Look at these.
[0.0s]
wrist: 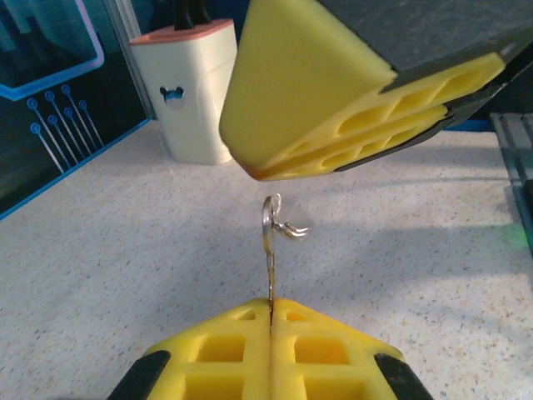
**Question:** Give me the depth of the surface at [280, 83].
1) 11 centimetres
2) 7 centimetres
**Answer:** 2) 7 centimetres

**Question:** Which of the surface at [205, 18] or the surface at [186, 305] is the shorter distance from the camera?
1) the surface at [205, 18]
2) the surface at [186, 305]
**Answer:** 2) the surface at [186, 305]

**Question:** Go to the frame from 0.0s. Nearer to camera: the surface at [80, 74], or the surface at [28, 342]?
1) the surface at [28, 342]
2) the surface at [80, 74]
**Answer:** 1) the surface at [28, 342]

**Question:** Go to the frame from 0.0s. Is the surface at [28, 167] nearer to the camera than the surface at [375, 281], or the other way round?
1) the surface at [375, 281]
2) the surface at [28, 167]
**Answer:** 1) the surface at [375, 281]

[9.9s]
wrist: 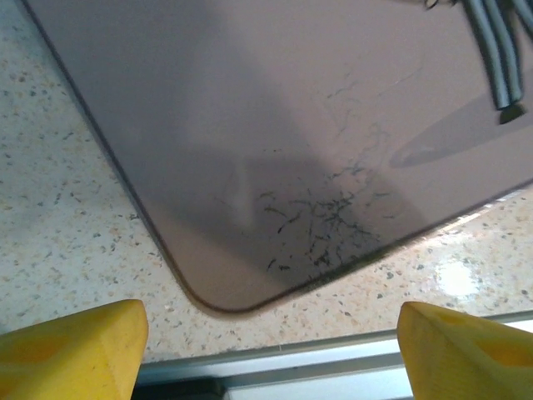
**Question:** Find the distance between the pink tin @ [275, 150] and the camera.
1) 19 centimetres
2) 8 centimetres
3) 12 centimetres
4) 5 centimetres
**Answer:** 2) 8 centimetres

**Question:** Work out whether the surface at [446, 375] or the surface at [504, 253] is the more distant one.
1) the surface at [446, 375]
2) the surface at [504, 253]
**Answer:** 2) the surface at [504, 253]

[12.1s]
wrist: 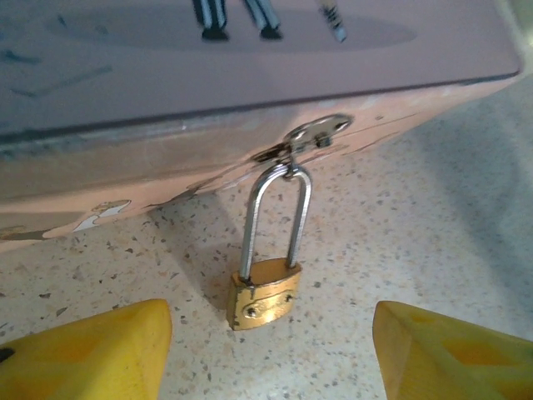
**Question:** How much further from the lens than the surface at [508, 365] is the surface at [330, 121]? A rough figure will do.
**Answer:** 3 centimetres.

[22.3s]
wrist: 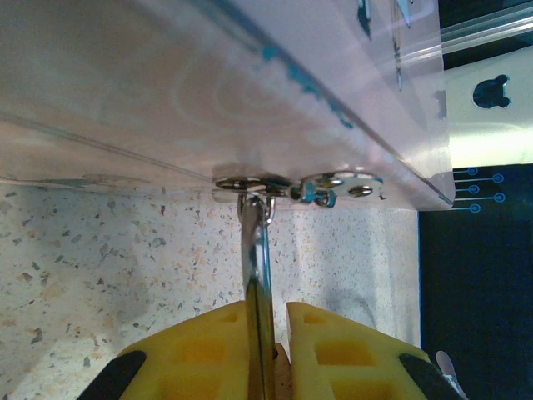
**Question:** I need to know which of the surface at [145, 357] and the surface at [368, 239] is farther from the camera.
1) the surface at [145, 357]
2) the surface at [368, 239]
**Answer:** 2) the surface at [368, 239]

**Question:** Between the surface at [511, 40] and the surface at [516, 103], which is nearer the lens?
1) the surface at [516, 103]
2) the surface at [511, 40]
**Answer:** 1) the surface at [516, 103]

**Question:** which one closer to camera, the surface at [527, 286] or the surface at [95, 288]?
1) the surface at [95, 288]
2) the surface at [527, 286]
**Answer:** 1) the surface at [95, 288]

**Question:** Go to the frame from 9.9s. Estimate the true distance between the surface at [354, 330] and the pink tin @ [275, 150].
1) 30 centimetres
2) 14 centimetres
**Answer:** 2) 14 centimetres

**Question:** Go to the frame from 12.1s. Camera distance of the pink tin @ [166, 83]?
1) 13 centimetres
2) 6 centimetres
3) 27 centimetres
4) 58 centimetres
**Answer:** 2) 6 centimetres

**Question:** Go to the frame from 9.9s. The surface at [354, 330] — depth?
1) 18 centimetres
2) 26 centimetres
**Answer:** 1) 18 centimetres

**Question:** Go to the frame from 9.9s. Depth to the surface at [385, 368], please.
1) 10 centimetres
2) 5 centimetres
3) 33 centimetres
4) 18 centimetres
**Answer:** 4) 18 centimetres

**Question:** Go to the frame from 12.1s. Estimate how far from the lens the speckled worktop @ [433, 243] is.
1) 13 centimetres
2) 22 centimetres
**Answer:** 2) 22 centimetres

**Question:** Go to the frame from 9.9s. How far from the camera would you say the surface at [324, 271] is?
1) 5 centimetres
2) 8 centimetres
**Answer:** 2) 8 centimetres

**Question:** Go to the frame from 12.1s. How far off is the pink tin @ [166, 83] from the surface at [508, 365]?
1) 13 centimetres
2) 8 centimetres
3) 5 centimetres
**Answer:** 2) 8 centimetres

